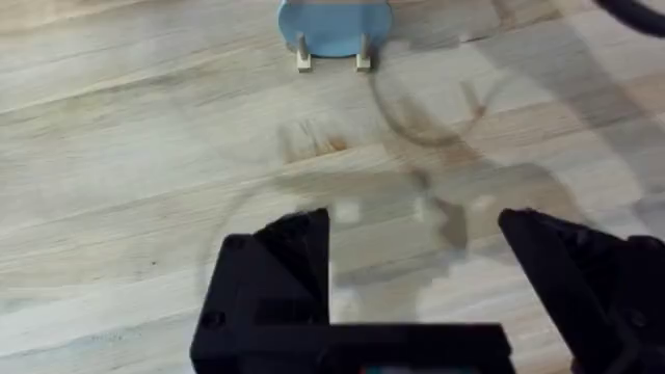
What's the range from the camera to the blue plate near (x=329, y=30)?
0.388 meters
